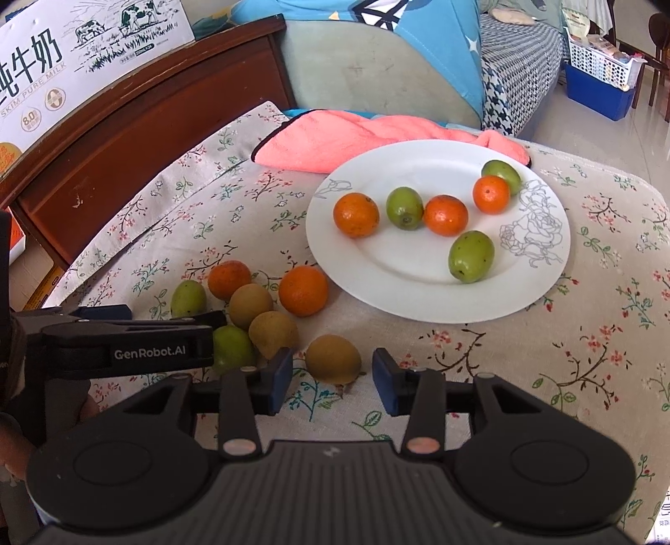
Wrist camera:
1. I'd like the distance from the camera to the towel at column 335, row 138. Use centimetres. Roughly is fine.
The estimated depth of the towel at column 335, row 138 from the camera is 31 cm.
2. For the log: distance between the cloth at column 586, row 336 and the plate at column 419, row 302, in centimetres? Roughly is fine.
The straight-line distance between the cloth at column 586, row 336 and the plate at column 419, row 302 is 11 cm.
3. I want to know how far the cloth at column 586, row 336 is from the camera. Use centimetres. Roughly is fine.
Seen from the camera, the cloth at column 586, row 336 lies at a depth of 14 cm.
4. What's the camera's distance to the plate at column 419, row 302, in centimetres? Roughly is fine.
The z-distance from the camera to the plate at column 419, row 302 is 17 cm.
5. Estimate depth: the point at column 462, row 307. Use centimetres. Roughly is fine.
The depth of the point at column 462, row 307 is 16 cm.
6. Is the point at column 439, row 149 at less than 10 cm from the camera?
no
